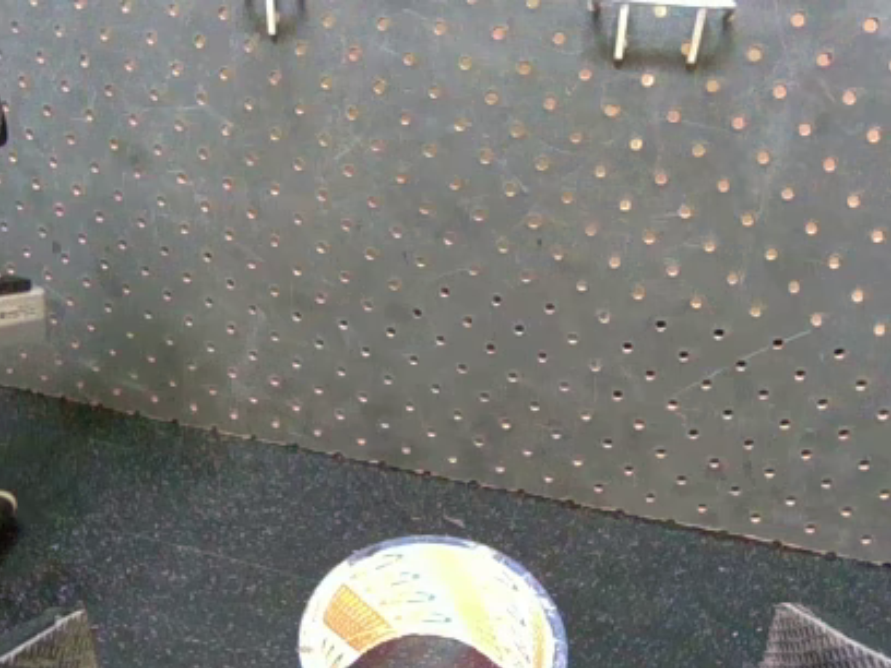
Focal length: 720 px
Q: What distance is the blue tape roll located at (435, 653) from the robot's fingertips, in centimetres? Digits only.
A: 20.6
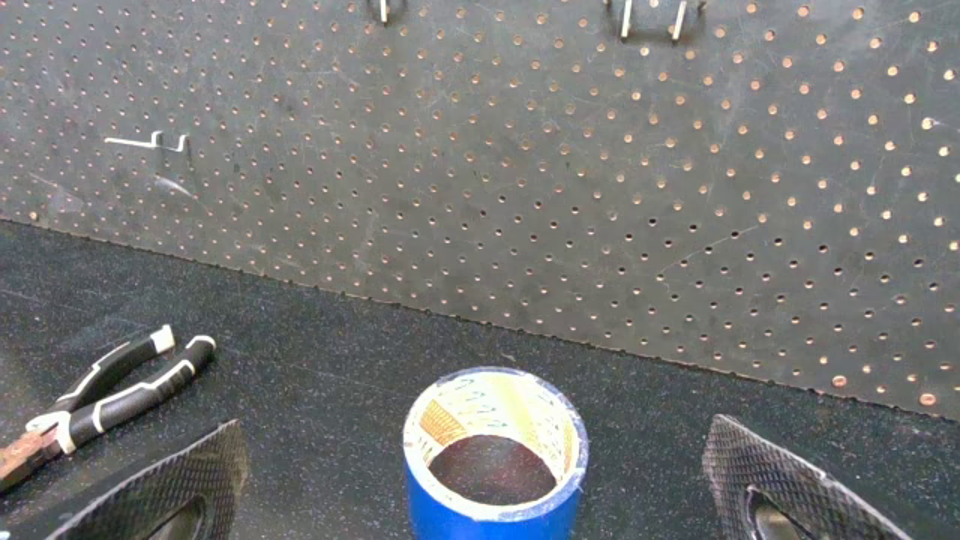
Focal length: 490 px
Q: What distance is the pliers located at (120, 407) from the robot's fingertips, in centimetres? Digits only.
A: 28.6
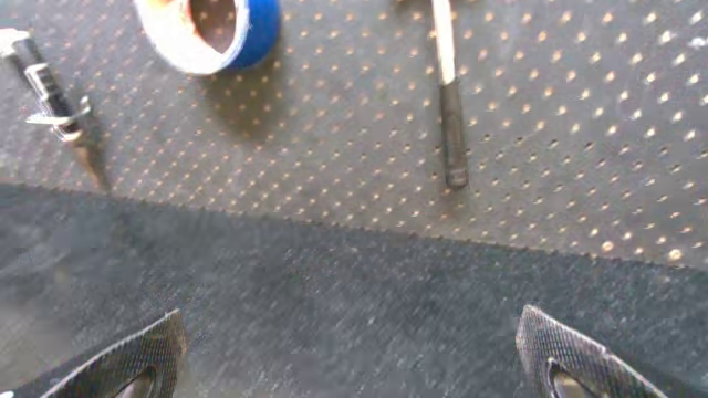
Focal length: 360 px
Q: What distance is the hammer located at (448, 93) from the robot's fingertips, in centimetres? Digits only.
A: 23.3
